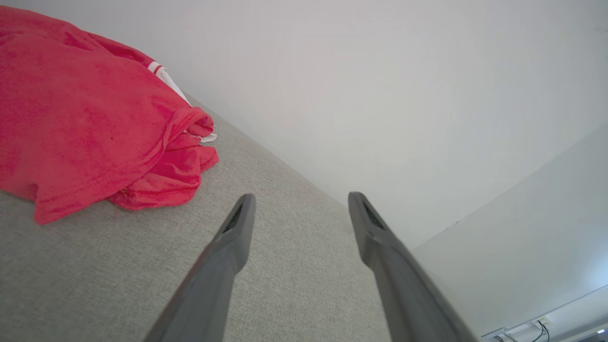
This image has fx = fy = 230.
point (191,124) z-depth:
25.8 centimeters
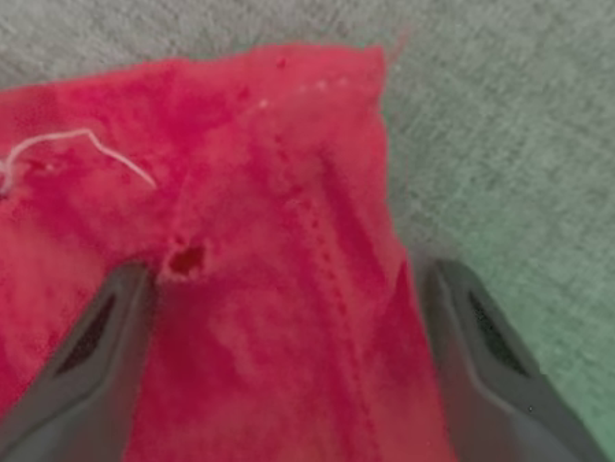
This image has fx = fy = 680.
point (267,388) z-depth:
10.4 centimeters
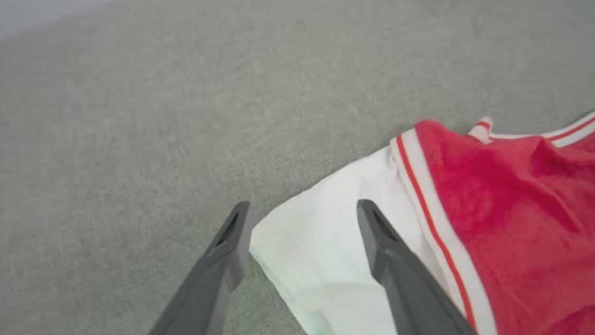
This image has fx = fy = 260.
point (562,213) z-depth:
15.4 centimeters
